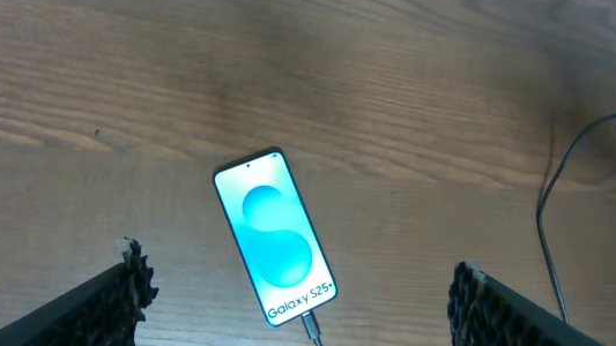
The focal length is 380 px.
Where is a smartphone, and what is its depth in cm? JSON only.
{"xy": [283, 258], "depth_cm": 36.4}
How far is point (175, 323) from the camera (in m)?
0.340
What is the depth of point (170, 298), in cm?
34.3
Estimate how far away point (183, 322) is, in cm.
34.1
